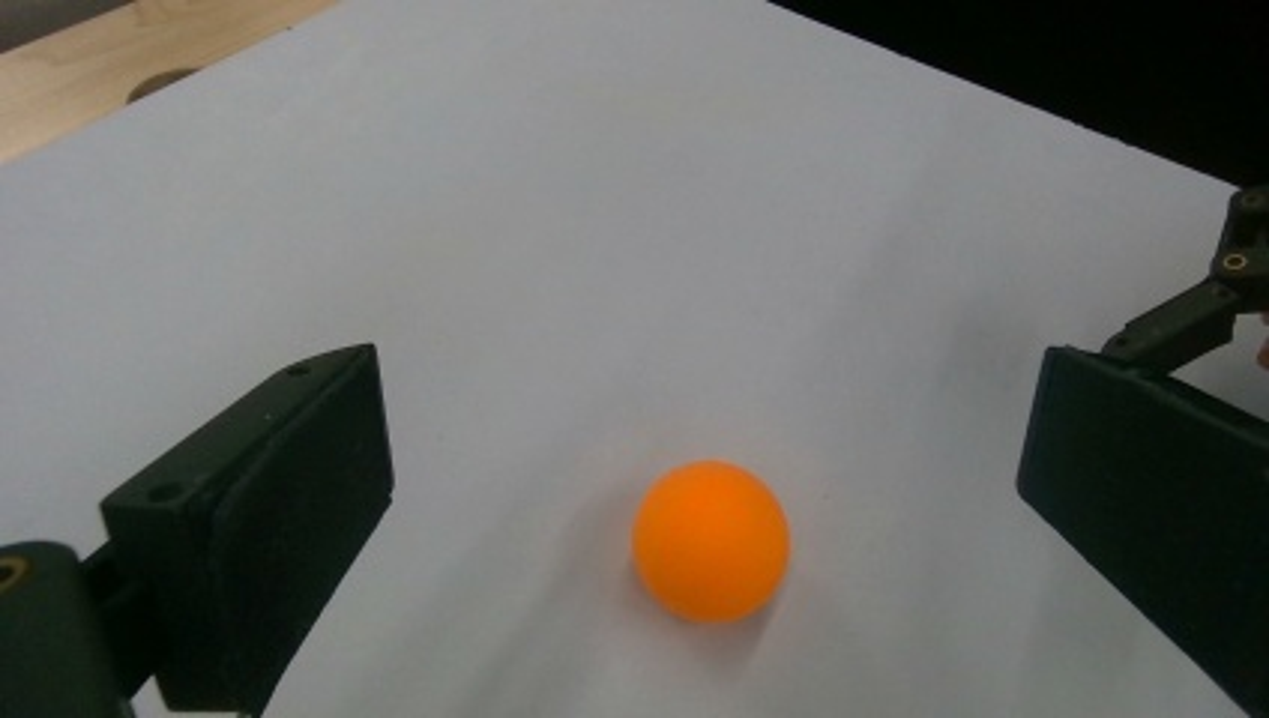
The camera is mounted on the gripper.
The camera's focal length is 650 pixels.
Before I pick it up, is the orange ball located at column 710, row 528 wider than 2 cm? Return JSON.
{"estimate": true}
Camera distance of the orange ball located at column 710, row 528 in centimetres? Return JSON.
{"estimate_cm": 15.3}
